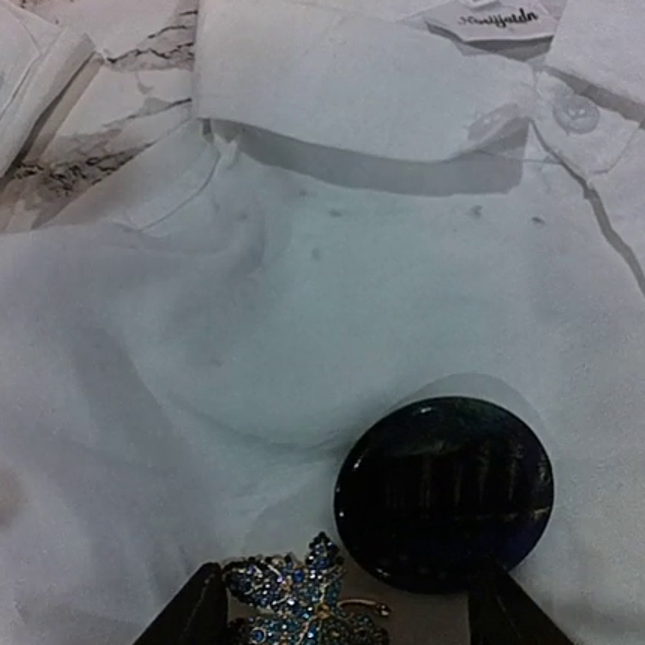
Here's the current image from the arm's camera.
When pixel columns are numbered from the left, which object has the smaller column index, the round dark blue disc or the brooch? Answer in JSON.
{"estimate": "the brooch"}
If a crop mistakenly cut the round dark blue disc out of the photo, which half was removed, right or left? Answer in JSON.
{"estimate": "right"}
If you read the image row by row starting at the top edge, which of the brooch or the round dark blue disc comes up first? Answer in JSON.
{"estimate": "the round dark blue disc"}
